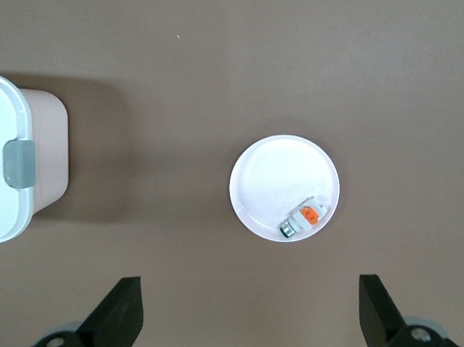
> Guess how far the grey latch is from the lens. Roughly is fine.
19 inches
